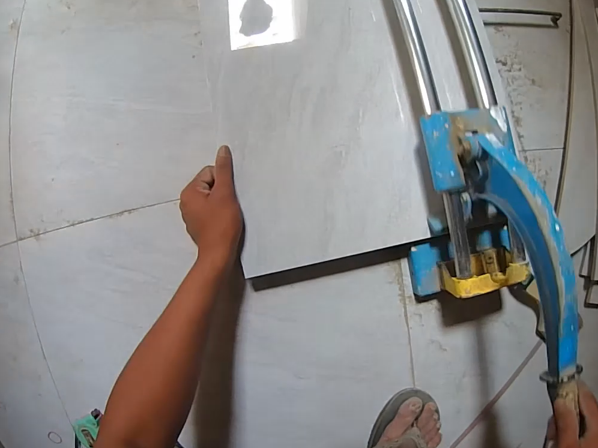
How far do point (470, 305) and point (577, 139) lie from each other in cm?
33.0

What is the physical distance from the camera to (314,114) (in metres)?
0.446

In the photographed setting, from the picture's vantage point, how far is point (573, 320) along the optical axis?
0.841ft

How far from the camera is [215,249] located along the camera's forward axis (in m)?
0.412

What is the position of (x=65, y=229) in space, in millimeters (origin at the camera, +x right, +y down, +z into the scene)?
(-364, 2, 490)

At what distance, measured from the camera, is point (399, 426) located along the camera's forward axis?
0.462 meters

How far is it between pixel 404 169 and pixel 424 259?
0.121 meters

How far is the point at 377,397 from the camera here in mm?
497

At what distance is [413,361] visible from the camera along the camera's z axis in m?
0.494

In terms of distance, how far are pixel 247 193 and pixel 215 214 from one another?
0.050 m

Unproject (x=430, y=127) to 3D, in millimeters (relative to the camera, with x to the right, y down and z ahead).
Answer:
(145, -110, 386)

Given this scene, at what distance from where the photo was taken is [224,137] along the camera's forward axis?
0.447 m

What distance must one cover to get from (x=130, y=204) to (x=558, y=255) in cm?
51.8

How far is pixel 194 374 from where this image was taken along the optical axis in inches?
13.94

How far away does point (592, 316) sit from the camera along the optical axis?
49.7 centimetres

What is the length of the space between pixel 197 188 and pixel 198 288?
12.1 centimetres

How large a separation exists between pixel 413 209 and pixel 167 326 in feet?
1.050

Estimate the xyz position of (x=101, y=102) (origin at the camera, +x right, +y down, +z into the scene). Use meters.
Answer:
(-0.301, -0.185, 0.479)
